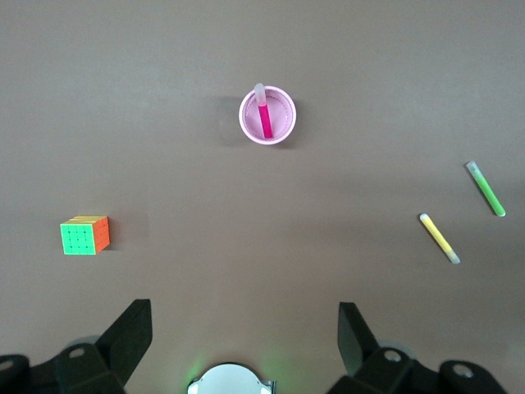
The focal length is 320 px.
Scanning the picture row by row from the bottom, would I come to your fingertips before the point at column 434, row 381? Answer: No.
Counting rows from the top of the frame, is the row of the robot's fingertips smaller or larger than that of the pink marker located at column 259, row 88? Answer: Larger.
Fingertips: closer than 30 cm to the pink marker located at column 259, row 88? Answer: No.
